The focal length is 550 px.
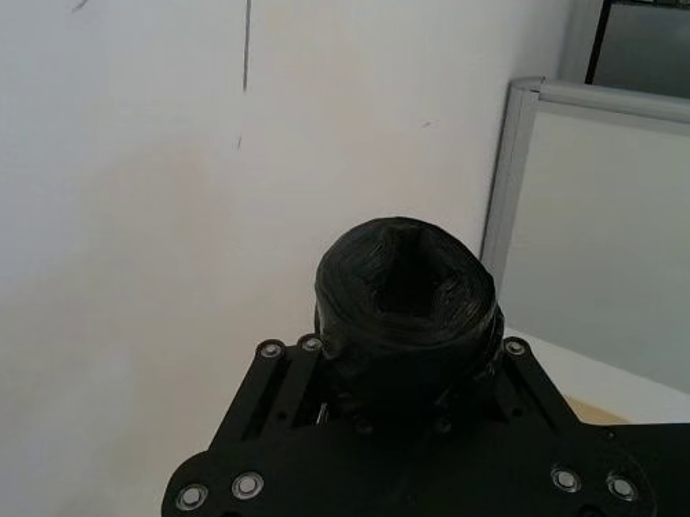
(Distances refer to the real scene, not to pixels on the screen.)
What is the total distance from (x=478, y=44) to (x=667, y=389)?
54.5 cm

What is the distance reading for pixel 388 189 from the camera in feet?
1.424

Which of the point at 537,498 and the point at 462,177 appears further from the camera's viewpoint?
the point at 462,177

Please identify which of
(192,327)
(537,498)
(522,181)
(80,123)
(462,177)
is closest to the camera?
(537,498)

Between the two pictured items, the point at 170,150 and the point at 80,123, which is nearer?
the point at 80,123

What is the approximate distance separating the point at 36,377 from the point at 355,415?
0.479ft

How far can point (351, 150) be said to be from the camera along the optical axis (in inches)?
14.32

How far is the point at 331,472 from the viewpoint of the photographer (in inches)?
4.45

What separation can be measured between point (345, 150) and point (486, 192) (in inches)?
15.25

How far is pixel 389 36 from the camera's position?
354 mm

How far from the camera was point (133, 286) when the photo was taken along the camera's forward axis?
0.241m

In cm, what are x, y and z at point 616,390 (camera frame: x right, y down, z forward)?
(37.7, 18.4, 73.5)

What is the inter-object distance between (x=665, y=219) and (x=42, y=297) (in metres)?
0.662

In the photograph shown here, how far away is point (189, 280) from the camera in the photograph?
27.3 cm

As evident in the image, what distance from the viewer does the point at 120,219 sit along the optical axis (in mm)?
224

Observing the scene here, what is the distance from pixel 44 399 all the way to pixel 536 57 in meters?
0.682

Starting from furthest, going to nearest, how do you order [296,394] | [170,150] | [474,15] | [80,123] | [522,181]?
1. [522,181]
2. [474,15]
3. [170,150]
4. [80,123]
5. [296,394]

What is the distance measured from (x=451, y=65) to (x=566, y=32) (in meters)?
0.438

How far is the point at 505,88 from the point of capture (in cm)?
62.6

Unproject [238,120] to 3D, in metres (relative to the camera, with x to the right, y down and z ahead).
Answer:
(-0.051, -0.066, 0.260)

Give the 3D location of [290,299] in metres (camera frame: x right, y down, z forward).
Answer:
(-0.036, 0.027, 0.365)

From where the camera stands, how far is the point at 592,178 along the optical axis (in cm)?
65.0
